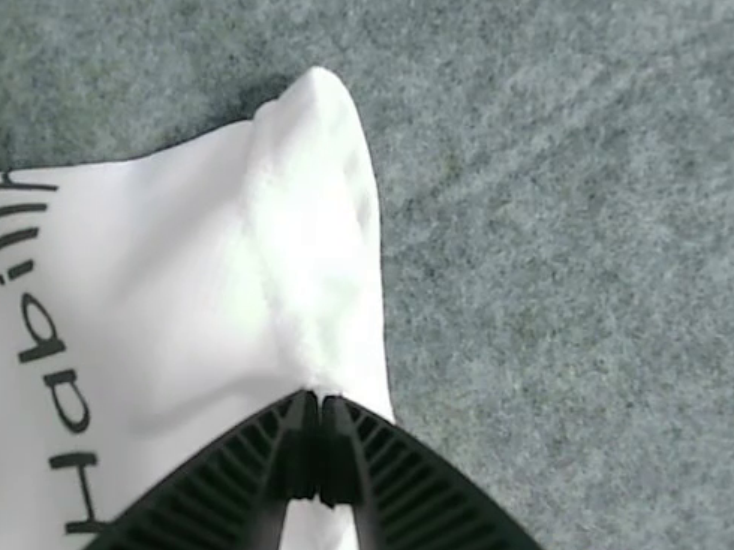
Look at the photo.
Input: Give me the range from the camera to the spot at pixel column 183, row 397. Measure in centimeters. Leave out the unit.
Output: 14.5
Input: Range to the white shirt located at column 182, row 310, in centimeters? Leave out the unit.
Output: 14.4
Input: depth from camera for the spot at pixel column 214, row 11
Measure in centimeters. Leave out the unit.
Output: 15.7
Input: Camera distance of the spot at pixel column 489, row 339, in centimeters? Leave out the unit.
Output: 15.4
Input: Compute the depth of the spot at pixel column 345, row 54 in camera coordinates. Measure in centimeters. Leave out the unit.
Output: 15.4
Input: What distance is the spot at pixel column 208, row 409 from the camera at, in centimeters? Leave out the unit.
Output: 14.4
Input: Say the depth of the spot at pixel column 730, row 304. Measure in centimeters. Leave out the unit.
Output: 14.8
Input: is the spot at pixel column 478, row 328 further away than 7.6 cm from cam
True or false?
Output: True
